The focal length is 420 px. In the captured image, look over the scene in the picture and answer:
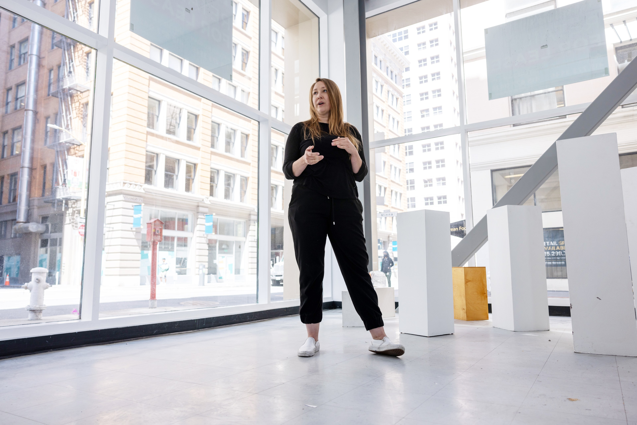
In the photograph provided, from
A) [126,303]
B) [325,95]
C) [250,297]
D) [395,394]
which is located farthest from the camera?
[250,297]

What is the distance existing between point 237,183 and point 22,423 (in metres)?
2.89

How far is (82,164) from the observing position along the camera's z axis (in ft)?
8.50

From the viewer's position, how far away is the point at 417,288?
2535mm

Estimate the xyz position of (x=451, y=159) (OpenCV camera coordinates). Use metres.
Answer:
(1.46, -0.58, 4.55)

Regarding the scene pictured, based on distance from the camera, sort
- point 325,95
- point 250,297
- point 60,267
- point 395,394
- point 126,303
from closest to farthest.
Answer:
point 395,394
point 325,95
point 60,267
point 126,303
point 250,297

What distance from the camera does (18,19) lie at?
7.70ft

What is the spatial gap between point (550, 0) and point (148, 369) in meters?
4.85

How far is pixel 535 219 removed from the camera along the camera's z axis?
272cm

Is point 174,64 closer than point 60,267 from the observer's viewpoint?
No

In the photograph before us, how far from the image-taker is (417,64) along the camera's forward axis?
493cm

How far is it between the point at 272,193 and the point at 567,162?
2.61 metres

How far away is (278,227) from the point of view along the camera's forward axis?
13.7 ft

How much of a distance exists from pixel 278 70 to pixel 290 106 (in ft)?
1.42

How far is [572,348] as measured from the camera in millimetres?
2016

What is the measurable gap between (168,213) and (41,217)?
101 centimetres

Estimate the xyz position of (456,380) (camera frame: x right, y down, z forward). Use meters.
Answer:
(0.48, 0.58, 1.44)

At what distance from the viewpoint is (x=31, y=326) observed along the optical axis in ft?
6.89

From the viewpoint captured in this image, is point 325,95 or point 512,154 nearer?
point 325,95

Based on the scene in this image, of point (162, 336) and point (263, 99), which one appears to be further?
point (263, 99)

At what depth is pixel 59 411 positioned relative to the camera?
1179mm

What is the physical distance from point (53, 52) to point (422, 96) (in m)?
3.68

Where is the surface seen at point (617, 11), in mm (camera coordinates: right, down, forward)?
(2814, -1894, 3918)
